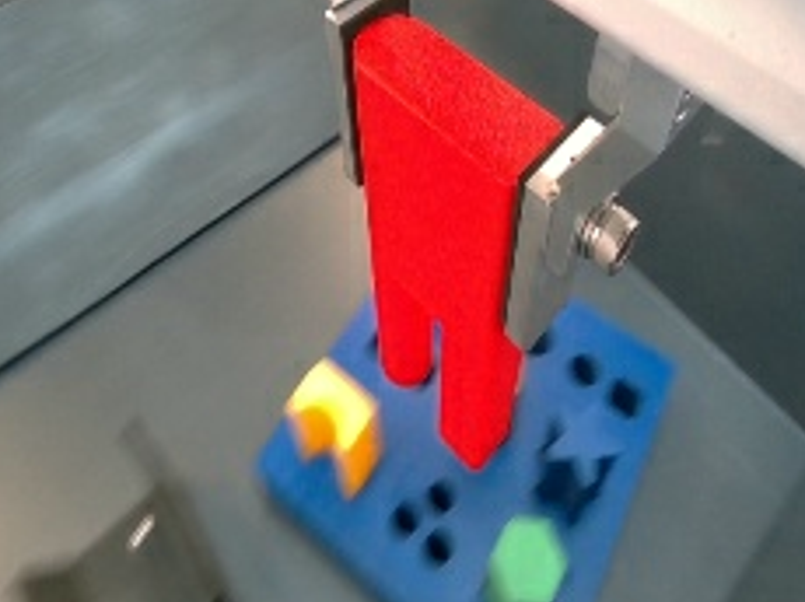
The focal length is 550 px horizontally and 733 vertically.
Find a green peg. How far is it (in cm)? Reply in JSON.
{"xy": [530, 575], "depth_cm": 29.9}
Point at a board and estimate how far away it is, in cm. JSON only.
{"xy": [425, 572], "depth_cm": 35.1}
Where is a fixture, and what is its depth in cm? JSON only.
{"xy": [141, 600], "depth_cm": 38.7}
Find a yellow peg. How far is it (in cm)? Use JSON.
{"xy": [330, 414], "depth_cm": 35.4}
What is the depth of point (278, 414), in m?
0.46
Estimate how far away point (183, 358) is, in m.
0.48
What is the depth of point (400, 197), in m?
0.14
